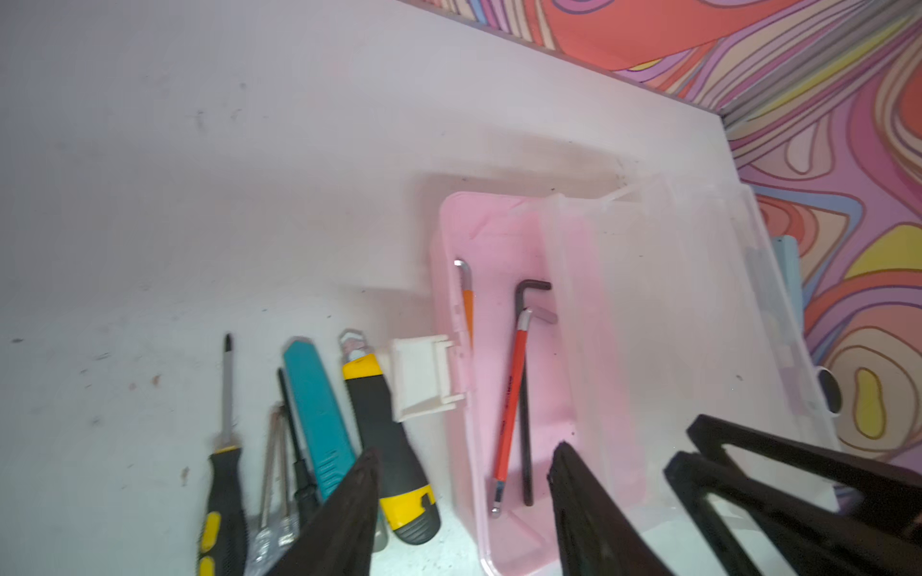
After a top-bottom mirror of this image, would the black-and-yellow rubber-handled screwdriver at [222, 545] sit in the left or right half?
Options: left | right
left
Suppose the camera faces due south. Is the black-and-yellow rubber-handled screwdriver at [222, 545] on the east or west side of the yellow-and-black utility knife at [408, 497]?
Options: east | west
east
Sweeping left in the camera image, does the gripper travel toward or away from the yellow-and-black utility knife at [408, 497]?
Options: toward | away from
toward
